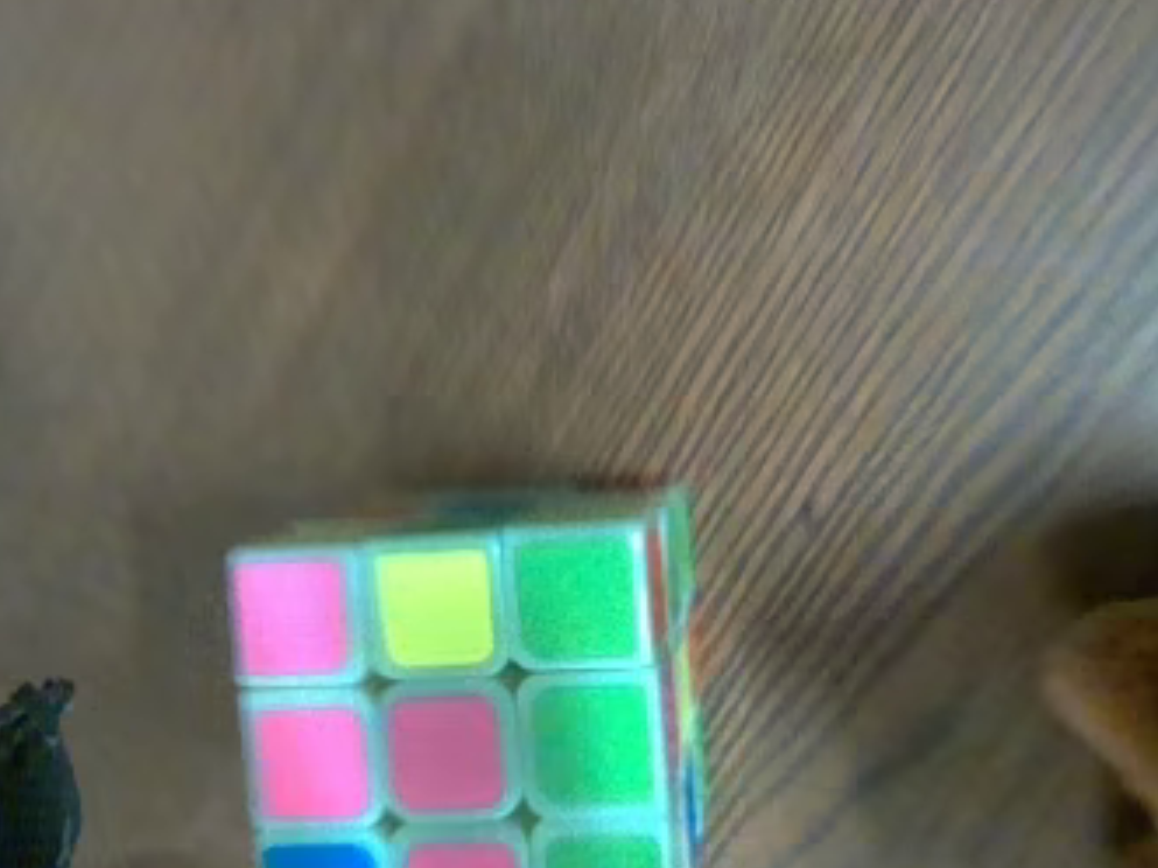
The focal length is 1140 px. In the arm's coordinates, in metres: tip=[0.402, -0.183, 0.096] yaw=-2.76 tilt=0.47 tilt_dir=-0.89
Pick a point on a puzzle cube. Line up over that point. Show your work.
Puzzle cube: pixel (460, 649)
Spot straight below the gripper: (689, 615)
Error right in the image ≈ -0.028 m
Error up in the image ≈ -0.004 m
Image right, in the arm's axes = (cos(yaw), sin(yaw)) = (cos(-2.76), sin(-2.76)) = (-0.928, -0.372)
Image up, in the arm's axes = (-sin(yaw), cos(yaw)) = (0.372, -0.928)
Move = error right · image right + error up · image up = -0.028 · (-0.928, -0.372) + (-0.004) · (0.372, -0.928) = (0.024, 0.014) m
Goal = tip + move = (0.402, -0.183) + (0.024, 0.014) = (0.426, -0.169) m
Distance to move = √(0.024² + 0.014²) = 0.028 m
Lined up before the move (within 0.02 m)? 0.028 ≥ 0.02, so no
